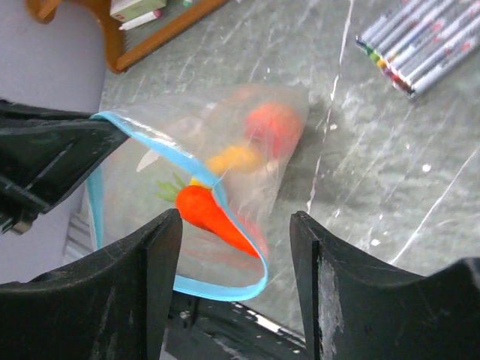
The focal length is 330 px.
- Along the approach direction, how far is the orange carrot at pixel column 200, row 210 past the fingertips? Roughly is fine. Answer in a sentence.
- Measured along the approach axis, the fingertips are short of the orange carrot at pixel column 200, row 210 by 99 millimetres.
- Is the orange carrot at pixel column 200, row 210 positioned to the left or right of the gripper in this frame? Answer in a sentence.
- From the hand's current position, the orange carrot at pixel column 200, row 210 is to the left.
